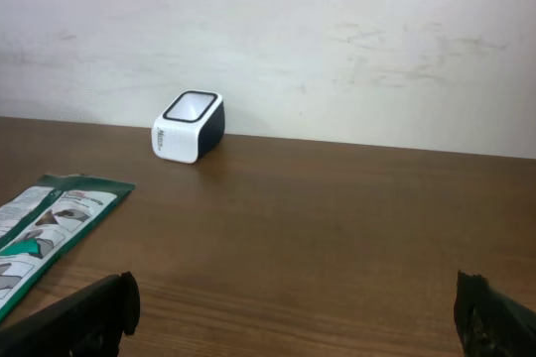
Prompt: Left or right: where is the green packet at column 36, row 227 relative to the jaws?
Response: Relative to my fingers, the green packet at column 36, row 227 is on my left.

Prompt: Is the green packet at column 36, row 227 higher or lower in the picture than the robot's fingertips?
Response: The green packet at column 36, row 227 is higher in the picture.

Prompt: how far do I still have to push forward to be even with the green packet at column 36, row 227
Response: Along where the gripper points, the separation between its tips and the green packet at column 36, row 227 is 8.8 in.

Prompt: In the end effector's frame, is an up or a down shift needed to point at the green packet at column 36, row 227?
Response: In the tool frame, the vertical direction toward the green packet at column 36, row 227 is down.

